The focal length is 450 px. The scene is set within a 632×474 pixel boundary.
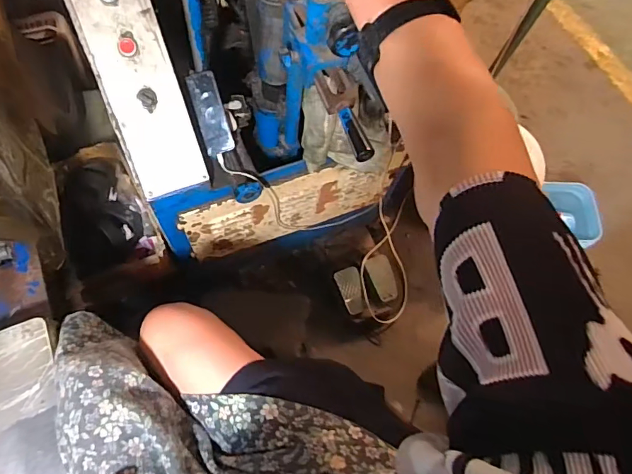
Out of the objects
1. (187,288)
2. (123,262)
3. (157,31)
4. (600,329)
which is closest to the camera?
(600,329)

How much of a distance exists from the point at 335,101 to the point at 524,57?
1.823 metres

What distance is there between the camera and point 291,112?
2.981 ft

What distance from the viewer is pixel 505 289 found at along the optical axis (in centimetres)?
25.8

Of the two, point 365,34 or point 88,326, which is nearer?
point 365,34

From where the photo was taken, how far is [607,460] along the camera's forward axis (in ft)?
0.630

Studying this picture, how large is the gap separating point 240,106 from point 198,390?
608 millimetres

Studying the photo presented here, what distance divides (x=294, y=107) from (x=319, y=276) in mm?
660

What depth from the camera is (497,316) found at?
25.2 cm

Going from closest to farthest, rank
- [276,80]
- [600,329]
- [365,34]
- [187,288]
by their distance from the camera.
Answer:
[600,329] → [365,34] → [276,80] → [187,288]

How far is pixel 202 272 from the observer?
1.508 metres

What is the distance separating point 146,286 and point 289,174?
0.480 m

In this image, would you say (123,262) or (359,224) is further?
(359,224)

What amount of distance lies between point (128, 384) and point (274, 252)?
950 mm

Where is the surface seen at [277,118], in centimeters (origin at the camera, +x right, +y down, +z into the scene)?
(-8.8, -26.2, 98.3)

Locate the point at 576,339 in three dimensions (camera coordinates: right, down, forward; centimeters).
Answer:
(12.8, 5.0, 23.0)

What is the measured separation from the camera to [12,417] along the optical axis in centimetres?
56.6

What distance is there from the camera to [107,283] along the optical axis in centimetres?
106.4

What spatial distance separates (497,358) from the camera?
0.798ft

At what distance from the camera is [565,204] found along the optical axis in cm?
155.2

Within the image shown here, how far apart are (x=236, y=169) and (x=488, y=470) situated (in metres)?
0.803

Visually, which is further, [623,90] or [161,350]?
[623,90]

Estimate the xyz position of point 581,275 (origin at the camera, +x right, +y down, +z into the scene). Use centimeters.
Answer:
(14.9, 2.2, 26.5)
